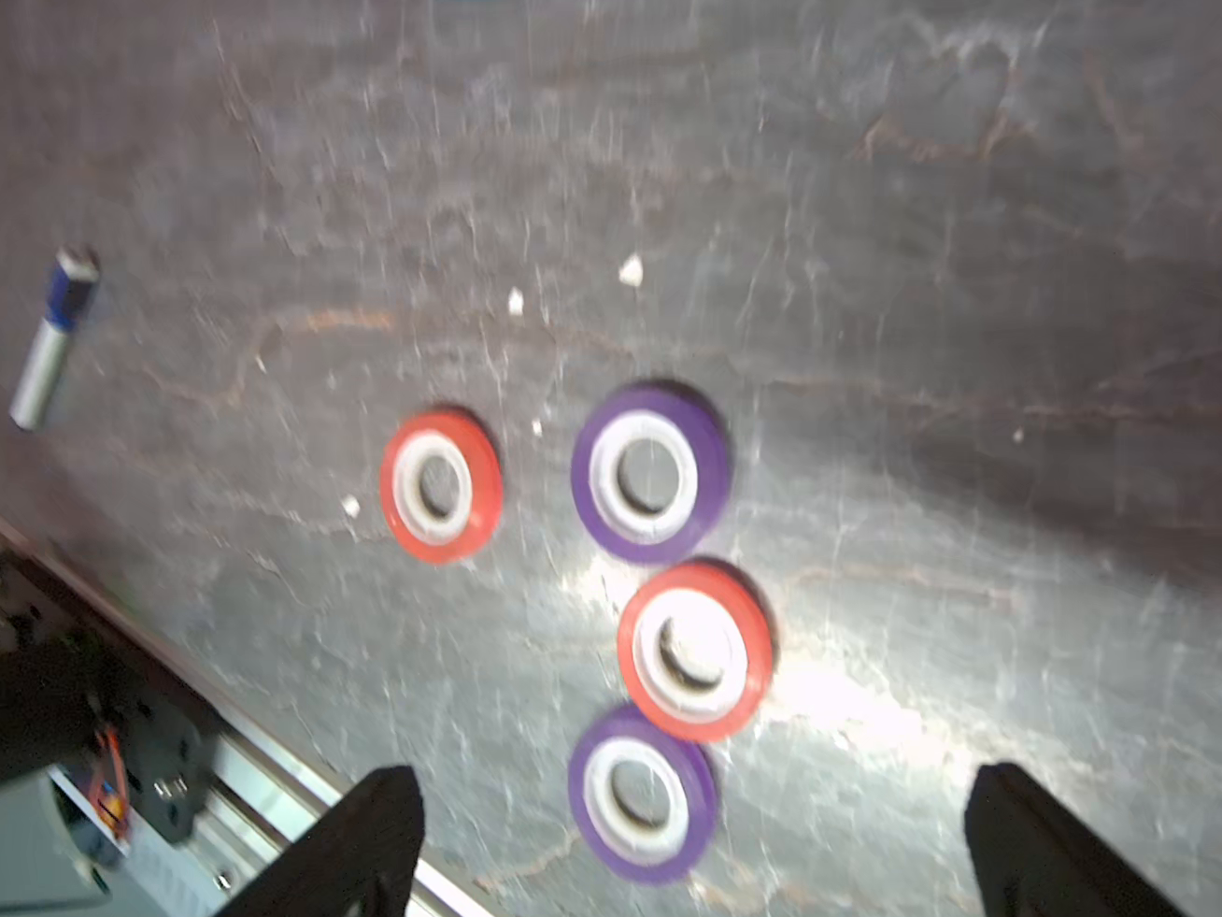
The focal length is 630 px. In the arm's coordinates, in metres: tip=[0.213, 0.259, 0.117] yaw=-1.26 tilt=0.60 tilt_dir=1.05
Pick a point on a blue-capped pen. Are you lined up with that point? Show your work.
Blue-capped pen: at (75, 268)
Where the gripper would land if lowered straight down: (833, 615)
Error right in the image ≈ -0.391 m
Error up in the image ≈ 0.127 m
Image right, in the arm's axes = (cos(yaw), sin(yaw)) = (cos(-1.26), sin(-1.26)) = (0.306, -0.952)
Image up, in the arm's axes = (-sin(yaw), cos(yaw)) = (0.952, 0.306)
Move = error right × image right + error up × image up = -0.391 × (0.306, -0.952) + 0.127 × (0.952, 0.306) = (0.001, 0.411) m
Target = tip + move = (0.213, 0.259) + (0.001, 0.411) = (0.214, 0.670) m
Distance to move = √(0.001² + 0.411²) = 0.411 m
Lined up (within 0.02 m)? 0.411 ≥ 0.02, so no
